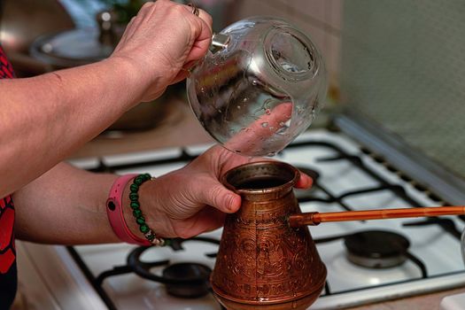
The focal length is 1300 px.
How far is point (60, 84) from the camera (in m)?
0.982
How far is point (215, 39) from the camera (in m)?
1.062
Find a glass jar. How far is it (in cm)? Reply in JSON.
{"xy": [258, 86], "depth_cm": 103.4}
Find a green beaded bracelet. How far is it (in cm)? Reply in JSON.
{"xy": [139, 213], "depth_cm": 119.2}
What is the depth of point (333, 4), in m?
1.702
